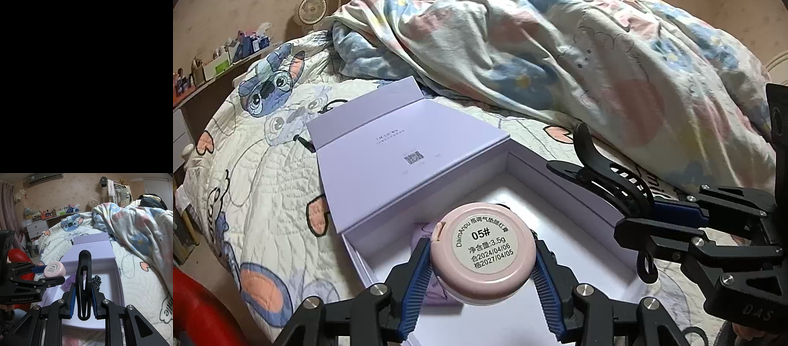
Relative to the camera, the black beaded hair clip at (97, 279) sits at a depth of 253 mm.
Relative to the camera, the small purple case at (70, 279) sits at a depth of 286 mm.
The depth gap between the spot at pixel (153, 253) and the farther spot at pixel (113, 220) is 283 mm.
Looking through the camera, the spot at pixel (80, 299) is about 104 mm away.
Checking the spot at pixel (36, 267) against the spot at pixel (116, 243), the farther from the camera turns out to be the spot at pixel (116, 243).
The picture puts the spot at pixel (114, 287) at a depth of 238 mm.
